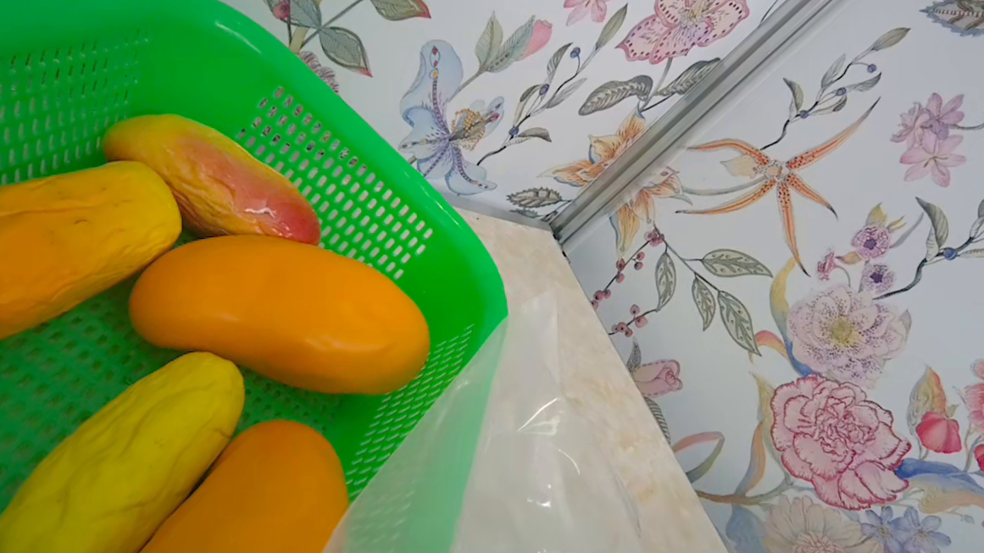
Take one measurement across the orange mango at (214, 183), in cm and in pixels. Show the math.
Real size ≈ 5.3 cm
Edge pixels: (186, 225), (240, 146)
Size in the image = sqrt((240 - 186)^2 + (225 - 146)^2) = 96 px
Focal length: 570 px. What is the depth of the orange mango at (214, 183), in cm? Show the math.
Depth = focal length * real size / size in the image = 570 * 5.3 / 96 = 31.5 cm
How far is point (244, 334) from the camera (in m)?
0.282
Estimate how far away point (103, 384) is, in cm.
26.2
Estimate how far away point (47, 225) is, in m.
0.233
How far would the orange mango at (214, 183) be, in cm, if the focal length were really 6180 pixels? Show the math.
Depth = focal length * real size / size in the image = 6180 * 5.3 / 96 = 341.2 cm
